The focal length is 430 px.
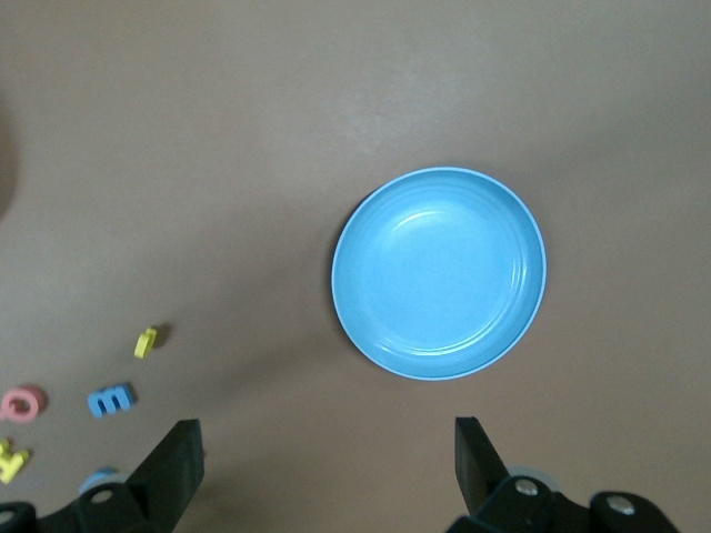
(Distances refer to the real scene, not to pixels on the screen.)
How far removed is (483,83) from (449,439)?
0.352 metres

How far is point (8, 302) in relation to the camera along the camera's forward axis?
0.388 meters

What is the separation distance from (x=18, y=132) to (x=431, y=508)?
537mm

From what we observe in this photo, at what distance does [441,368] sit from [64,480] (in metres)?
0.391

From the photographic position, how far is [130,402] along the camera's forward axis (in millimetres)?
410

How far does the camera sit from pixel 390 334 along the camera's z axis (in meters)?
0.416

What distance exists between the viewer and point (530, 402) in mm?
449

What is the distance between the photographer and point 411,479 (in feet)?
1.496

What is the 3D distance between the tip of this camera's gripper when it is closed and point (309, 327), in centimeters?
25.3

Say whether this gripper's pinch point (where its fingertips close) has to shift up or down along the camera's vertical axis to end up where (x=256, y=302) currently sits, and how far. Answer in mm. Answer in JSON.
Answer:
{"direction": "up", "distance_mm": 27}

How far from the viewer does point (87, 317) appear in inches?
15.59

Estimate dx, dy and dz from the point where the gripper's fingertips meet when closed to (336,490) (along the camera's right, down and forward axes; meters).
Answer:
(-0.012, 0.175, 0.288)

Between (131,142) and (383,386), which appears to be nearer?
(131,142)

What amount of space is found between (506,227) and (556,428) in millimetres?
230

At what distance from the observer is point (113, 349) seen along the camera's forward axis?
404 millimetres

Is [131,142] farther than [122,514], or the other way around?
[131,142]

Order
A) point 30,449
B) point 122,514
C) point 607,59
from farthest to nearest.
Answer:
1. point 30,449
2. point 607,59
3. point 122,514

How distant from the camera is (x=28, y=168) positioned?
1.204 feet

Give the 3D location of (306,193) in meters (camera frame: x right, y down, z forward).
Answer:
(-0.047, -0.067, 0.389)

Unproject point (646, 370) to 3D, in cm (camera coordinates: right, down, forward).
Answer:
(30.6, 10.8, 45.2)

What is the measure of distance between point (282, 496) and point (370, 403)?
138mm

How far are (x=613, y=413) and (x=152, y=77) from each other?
56.0cm

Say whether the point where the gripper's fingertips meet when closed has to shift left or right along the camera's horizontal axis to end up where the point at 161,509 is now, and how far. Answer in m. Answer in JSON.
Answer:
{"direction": "left", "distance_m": 0.043}

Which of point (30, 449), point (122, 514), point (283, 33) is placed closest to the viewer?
point (122, 514)

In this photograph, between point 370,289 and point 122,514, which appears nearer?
point 122,514

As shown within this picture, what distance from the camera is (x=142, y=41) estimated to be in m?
0.355

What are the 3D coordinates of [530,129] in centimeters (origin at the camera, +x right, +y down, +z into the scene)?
(15.9, -12.8, 39.4)
